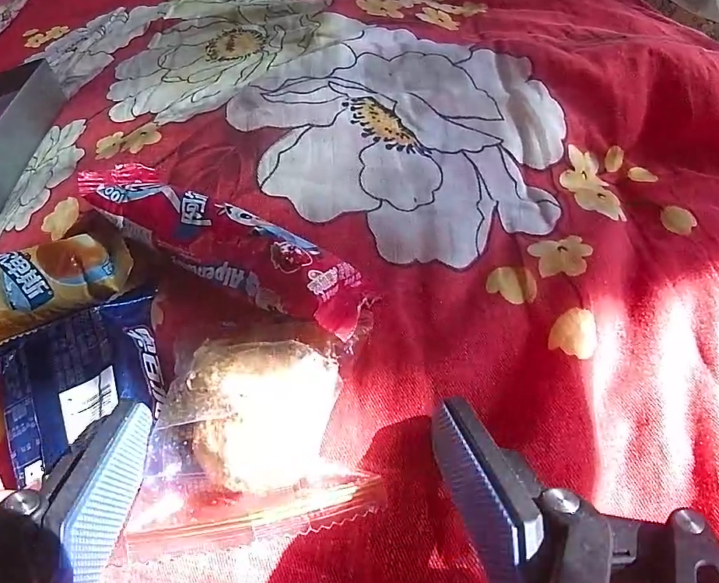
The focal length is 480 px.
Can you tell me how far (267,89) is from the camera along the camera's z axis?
200mm

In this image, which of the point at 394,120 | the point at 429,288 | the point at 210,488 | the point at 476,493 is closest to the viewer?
the point at 476,493

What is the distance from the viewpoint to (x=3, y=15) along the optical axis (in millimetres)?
422

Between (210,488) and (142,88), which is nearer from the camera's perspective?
(210,488)

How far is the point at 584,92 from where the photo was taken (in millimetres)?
187

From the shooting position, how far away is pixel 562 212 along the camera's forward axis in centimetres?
17.3

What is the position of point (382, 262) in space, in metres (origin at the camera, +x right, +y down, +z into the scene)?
(0.008, -0.010, 0.159)

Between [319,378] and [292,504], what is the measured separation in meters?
0.034

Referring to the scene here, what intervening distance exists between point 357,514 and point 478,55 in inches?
7.57

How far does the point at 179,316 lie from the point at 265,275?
4.0 centimetres

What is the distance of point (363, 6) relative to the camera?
264mm

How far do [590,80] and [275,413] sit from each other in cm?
19.3

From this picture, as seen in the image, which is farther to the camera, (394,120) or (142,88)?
(142,88)

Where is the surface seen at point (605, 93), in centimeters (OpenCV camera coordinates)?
(11.6, -8.8, 18.5)

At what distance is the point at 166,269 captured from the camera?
0.153 metres

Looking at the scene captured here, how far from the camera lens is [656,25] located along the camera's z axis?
0.243 metres

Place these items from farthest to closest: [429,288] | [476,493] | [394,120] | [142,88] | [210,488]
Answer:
[142,88] → [394,120] → [429,288] → [210,488] → [476,493]

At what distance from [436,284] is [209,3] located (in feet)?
1.018

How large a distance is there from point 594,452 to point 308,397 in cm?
7.6

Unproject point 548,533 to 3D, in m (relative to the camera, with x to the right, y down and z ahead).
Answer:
(0.034, 0.042, 0.072)

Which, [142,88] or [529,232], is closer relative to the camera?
[529,232]

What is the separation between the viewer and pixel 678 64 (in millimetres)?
178

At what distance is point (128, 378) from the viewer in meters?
0.122
